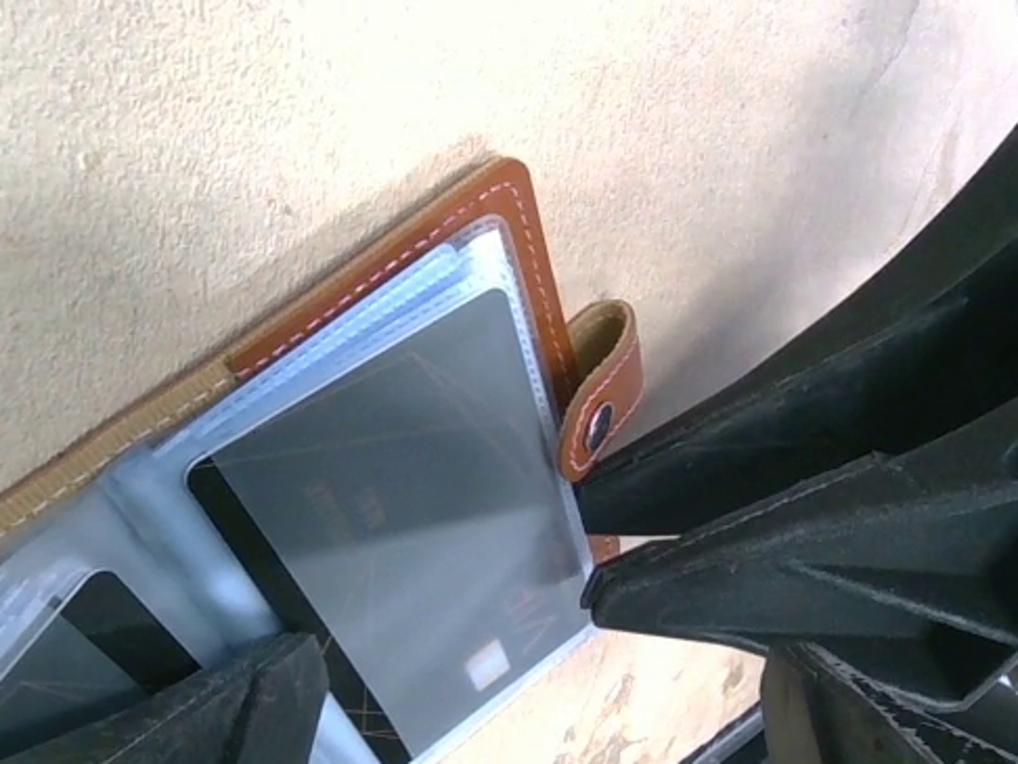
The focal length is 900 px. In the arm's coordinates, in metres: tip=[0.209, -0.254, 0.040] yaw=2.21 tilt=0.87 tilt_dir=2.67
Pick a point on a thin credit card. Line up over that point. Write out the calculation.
Thin credit card: at (382, 503)
Spot straight below the gripper: (430, 594)
Offset right in the picture ≈ -0.009 m
Offset up in the picture ≈ 0.022 m
Picture right, in the arm's axes = (cos(yaw), sin(yaw)) = (cos(2.21), sin(2.21)) = (-0.597, 0.803)
Picture up, in the arm's axes = (-sin(yaw), cos(yaw)) = (-0.803, -0.597)
Move = offset right * picture right + offset up * picture up = -0.009 * (-0.597, 0.803) + 0.022 * (-0.803, -0.597) = (-0.012, -0.020) m
Target = tip + move = (0.209, -0.254) + (-0.012, -0.020) = (0.197, -0.274) m
Distance to move = sqrt((-0.012)^2 + (-0.020)^2) = 0.023 m
Lined up to begin with (within 0.02 m)? 0.023 >= 0.02, so no
